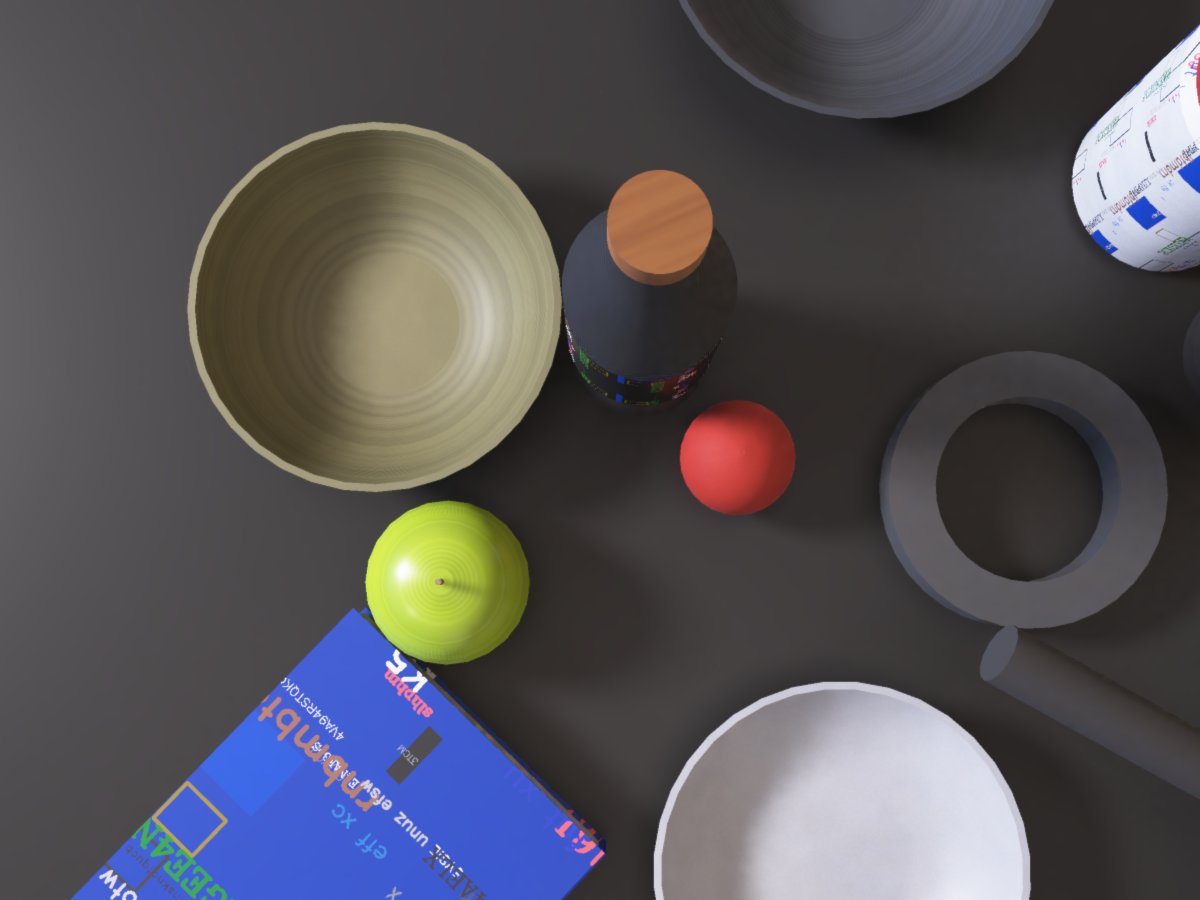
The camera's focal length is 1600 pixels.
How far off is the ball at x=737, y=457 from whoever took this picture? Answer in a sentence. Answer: The ball at x=737, y=457 lies at roughly 0.632 m from the camera.
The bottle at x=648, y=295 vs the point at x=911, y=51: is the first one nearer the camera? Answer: yep
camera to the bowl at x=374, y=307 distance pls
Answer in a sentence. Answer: The bowl at x=374, y=307 has a depth from the camera of 0.680 m.
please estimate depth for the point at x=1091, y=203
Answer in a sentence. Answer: The depth of the point at x=1091, y=203 is 0.664 m.
